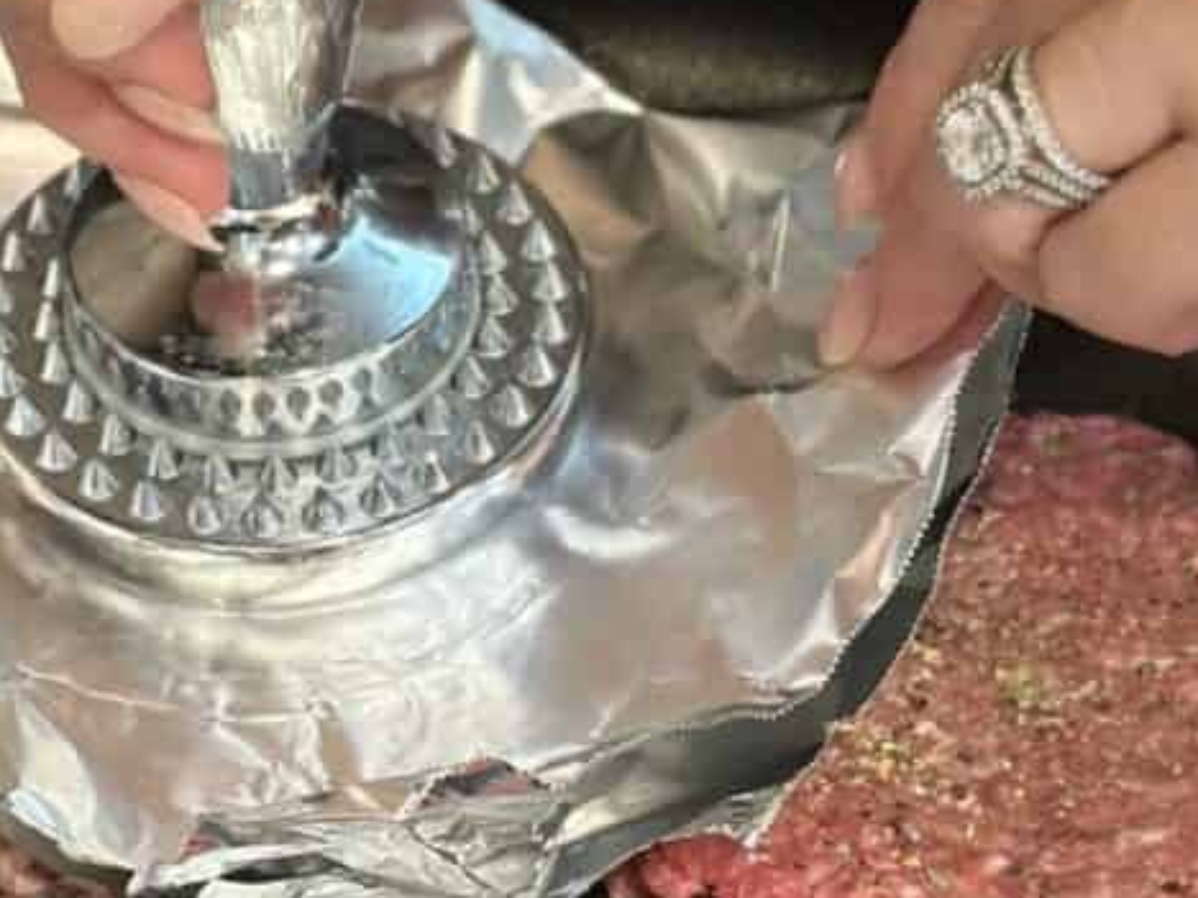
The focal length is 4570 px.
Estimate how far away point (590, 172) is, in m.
0.638
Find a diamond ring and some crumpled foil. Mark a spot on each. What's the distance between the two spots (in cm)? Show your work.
Diamond ring: at (1009, 141), depth ≈ 51.2 cm
Crumpled foil: at (339, 669), depth ≈ 58.3 cm
Difference in the image plane ≈ 9.6 cm
Depth difference = 58.3 - 51.2 = 7.1 cm
Total distance = sqrt(difference in the image plane^2 + depth difference^2) = sqrt(9.6^2 + 7.1^2) = 11.9 cm
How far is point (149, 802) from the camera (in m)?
0.568
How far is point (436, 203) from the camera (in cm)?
59.9
